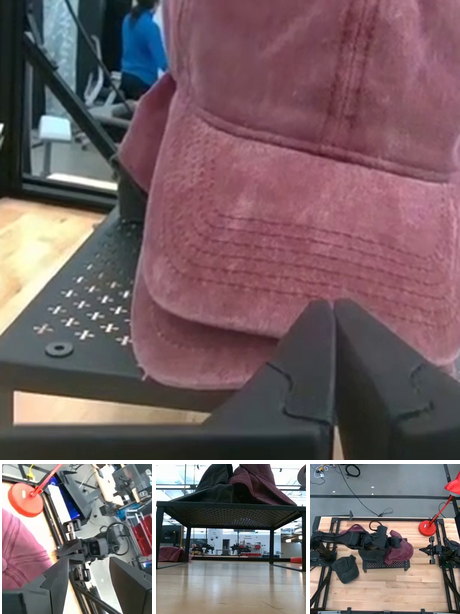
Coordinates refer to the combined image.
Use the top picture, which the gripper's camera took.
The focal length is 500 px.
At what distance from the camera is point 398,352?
7.6 cm

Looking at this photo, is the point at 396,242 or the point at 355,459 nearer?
the point at 355,459

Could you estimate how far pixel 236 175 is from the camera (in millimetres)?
178

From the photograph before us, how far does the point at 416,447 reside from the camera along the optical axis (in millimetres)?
54

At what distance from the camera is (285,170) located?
17.7cm

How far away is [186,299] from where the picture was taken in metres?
0.17

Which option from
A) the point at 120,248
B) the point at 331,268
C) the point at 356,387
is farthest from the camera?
the point at 120,248

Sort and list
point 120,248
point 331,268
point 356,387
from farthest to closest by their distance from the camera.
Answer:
point 120,248
point 331,268
point 356,387

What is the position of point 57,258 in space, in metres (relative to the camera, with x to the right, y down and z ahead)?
(-0.196, 0.033, 0.592)

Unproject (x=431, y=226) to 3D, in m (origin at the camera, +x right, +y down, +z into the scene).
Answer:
(0.076, -0.001, 0.178)

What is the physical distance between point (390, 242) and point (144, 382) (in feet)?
0.33

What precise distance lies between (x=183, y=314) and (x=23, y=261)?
0.45 m

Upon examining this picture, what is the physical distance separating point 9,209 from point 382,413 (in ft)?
2.40

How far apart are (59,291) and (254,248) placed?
0.351 ft

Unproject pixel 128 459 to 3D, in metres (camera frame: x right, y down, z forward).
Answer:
(-0.007, 0.016, 0.036)

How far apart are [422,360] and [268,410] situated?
1.09 inches

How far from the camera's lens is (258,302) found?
0.552 feet

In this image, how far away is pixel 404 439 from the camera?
0.187ft

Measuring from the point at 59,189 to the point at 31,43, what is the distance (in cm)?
21.8

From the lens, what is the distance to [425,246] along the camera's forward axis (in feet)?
0.57

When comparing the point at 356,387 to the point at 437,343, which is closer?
the point at 356,387

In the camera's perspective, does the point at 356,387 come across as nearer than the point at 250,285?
Yes

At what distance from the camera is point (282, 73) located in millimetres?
173
